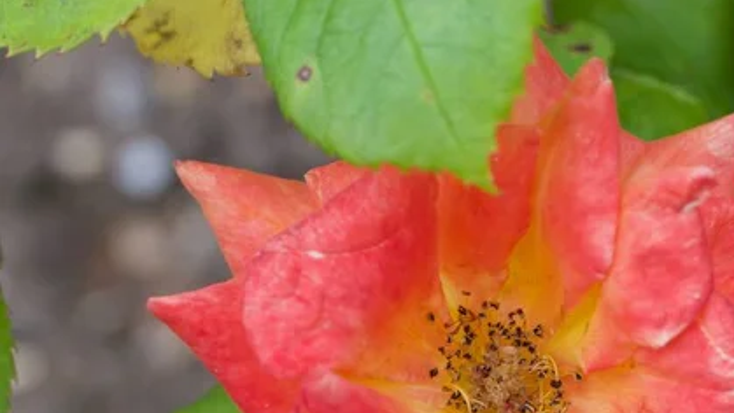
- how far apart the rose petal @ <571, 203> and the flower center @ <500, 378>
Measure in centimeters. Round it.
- The distance is about 3 cm.
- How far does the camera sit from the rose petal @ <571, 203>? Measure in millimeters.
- Approximately 212 mm.
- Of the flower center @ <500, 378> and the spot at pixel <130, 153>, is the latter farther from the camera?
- Yes.
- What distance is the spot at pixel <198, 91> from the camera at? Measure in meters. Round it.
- Its depth is about 0.46 m.
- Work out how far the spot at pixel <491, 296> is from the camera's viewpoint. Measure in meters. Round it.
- Depth: 0.24 m.
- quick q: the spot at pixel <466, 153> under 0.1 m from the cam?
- No.
